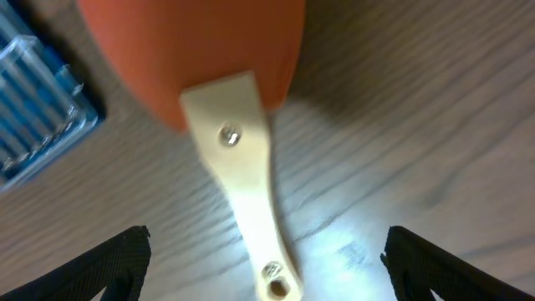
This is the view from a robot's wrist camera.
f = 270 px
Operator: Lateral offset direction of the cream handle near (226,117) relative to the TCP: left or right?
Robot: Left.
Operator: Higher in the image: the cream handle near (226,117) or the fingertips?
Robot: The cream handle near (226,117).
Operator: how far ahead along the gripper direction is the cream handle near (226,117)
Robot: 44 millimetres.
